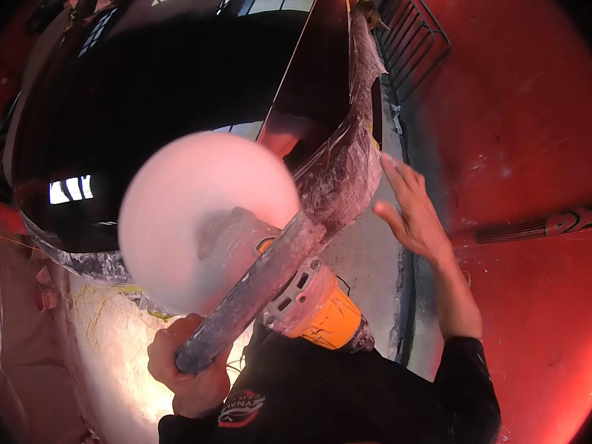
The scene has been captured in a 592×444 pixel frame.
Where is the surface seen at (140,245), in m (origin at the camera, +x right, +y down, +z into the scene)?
(-0.179, 0.025, 0.217)

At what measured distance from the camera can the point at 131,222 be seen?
8.27 inches

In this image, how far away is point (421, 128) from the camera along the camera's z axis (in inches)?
68.31

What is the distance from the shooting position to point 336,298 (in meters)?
0.245

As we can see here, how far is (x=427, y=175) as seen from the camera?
5.621 feet

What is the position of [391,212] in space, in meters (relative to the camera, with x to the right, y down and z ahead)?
(0.133, -0.015, 0.302)

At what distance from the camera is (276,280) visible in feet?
0.417

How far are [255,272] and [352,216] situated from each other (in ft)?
1.770

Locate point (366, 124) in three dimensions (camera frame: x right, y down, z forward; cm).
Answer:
(17.0, -23.7, 49.9)

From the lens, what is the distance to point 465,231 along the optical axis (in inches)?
45.30

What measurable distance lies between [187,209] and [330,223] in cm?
41.0

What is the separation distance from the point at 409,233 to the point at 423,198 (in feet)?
0.196

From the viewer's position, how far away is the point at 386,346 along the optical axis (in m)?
1.401

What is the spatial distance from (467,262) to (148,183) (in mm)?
1576

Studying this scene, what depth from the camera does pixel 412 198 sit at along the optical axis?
0.294 metres

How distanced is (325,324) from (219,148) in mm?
232

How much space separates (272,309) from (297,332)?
1.61 inches

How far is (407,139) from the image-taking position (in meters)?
2.039
